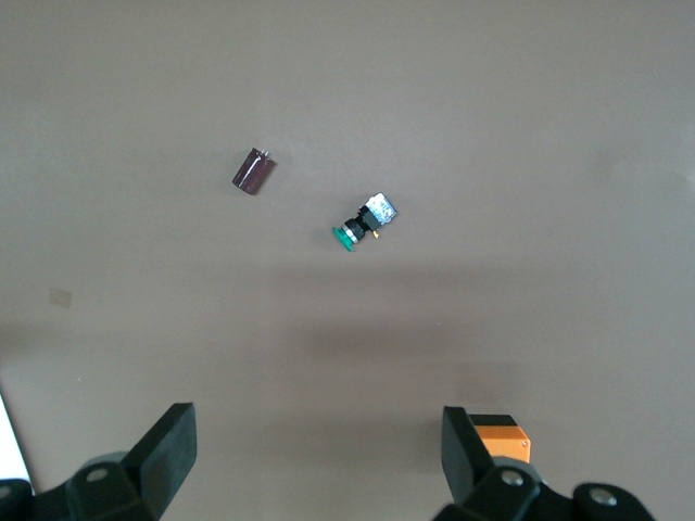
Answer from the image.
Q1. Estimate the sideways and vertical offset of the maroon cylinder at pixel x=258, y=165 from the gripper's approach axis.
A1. Left 97 millimetres / up 136 millimetres

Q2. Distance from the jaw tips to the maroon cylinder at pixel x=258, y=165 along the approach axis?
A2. About 367 millimetres

